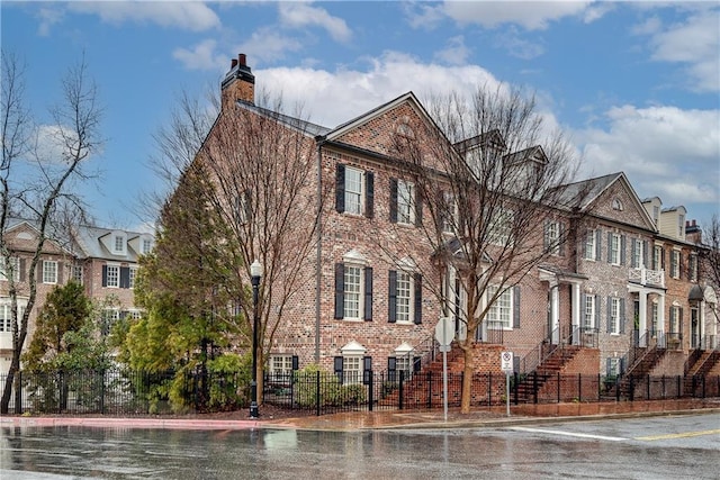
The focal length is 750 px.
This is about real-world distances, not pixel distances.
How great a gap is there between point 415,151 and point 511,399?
10721mm

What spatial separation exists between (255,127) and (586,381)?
17.7m

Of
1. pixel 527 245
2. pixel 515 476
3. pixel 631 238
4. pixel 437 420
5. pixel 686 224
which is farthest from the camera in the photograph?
pixel 686 224

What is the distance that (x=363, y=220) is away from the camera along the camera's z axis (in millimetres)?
26359

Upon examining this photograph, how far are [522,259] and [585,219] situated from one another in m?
2.94

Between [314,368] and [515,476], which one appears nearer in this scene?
[515,476]

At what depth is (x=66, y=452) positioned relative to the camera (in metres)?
13.5

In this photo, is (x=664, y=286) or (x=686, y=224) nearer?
(x=664, y=286)

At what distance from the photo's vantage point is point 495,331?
30.6 metres

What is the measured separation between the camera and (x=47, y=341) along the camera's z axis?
2702cm

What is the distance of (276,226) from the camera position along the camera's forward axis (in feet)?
70.5

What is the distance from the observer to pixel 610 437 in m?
17.8

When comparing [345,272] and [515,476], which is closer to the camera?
[515,476]

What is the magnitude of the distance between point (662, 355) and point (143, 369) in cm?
2585

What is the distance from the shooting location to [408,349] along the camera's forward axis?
27.2 meters

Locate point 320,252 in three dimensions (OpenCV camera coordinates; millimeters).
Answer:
(-1325, 411, 24938)

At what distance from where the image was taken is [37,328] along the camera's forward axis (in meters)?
27.2

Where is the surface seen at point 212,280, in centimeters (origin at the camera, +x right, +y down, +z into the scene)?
(-424, 116, 2156)

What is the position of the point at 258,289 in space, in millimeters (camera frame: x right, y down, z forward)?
(-2745, 1335, 20266)

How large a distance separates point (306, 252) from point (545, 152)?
7.75 m

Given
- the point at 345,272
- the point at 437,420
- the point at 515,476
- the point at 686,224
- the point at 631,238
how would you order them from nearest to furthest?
the point at 515,476 → the point at 437,420 → the point at 345,272 → the point at 631,238 → the point at 686,224

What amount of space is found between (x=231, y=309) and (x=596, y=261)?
63.9ft

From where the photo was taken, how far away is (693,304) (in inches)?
1831
